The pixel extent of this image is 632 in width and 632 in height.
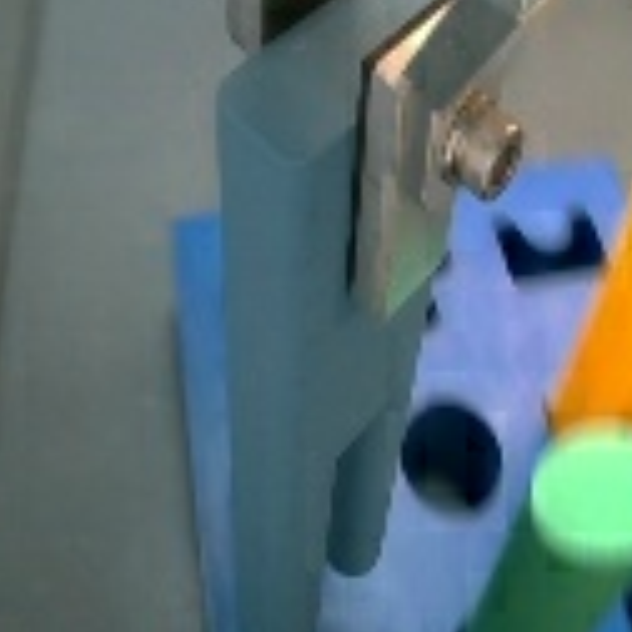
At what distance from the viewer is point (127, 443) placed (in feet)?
1.248

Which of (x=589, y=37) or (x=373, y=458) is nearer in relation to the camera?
(x=373, y=458)

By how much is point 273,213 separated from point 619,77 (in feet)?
1.525

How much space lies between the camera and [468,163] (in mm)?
112

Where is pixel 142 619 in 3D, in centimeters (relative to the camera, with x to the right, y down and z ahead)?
(-7.7, 10.1, 34.0)

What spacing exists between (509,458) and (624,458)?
11.6 cm

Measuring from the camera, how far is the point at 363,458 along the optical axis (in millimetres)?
209

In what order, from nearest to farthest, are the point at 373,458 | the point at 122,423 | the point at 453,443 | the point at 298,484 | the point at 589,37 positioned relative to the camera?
the point at 298,484
the point at 373,458
the point at 453,443
the point at 122,423
the point at 589,37

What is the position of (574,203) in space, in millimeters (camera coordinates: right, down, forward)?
(130, -42, 402)

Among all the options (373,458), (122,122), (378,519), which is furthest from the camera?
(122,122)

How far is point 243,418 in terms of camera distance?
0.166 metres

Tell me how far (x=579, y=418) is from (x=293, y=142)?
23.5 centimetres

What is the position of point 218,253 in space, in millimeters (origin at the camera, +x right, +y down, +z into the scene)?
(-47, -22, 374)

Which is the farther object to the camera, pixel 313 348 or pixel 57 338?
pixel 57 338

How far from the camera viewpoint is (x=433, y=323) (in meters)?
0.364

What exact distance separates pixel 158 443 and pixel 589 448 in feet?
0.736

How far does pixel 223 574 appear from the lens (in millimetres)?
299

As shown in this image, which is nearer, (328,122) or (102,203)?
(328,122)

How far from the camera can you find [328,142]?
4.67 inches

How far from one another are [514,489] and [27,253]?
27.6 cm

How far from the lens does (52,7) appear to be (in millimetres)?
532

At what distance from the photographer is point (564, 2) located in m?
0.559
